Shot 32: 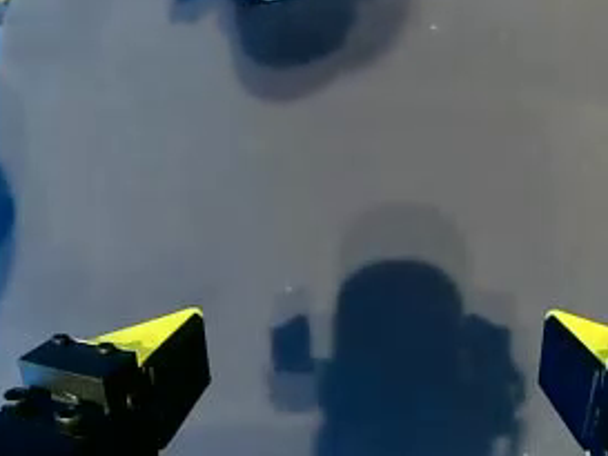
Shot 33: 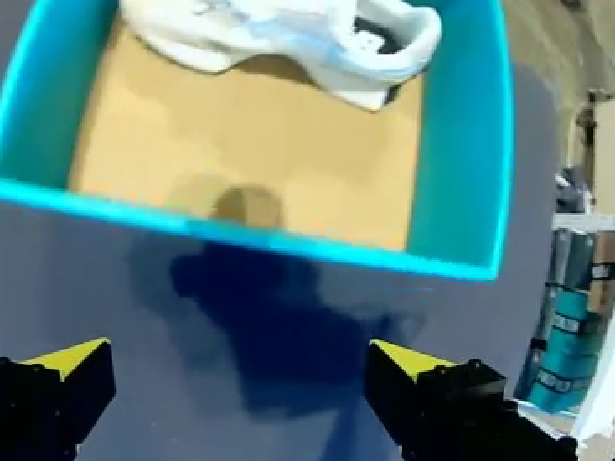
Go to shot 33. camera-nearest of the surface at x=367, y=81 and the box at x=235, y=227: the box at x=235, y=227
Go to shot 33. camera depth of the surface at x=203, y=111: 31 cm
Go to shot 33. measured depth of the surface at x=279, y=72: 33 cm
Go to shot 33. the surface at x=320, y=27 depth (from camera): 23 cm
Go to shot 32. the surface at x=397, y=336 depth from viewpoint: 24 cm
